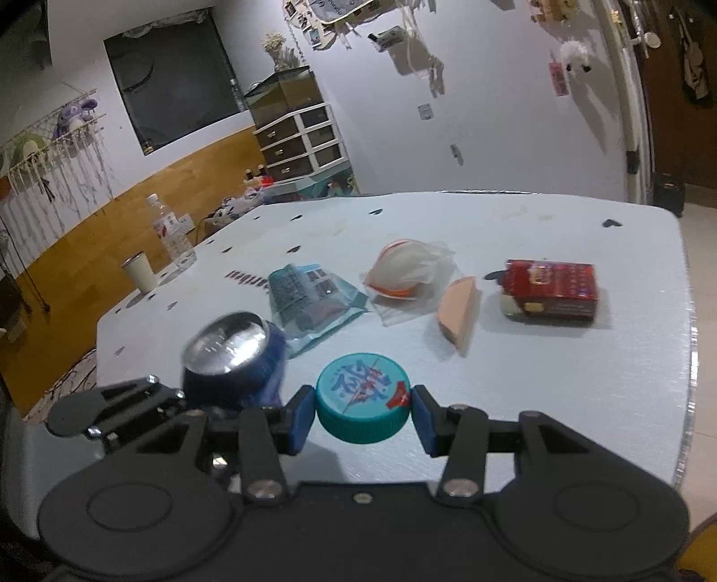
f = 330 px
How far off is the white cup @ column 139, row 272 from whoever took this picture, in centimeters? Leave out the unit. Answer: 75.3
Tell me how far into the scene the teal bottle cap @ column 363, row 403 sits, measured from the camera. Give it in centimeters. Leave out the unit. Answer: 12.6
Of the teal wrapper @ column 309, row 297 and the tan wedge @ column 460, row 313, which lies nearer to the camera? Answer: tan wedge
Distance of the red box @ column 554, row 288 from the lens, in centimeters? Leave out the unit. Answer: 25.0
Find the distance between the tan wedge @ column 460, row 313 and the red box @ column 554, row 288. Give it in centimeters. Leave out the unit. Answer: 8.7
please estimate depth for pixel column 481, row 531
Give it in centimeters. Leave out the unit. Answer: 4.4
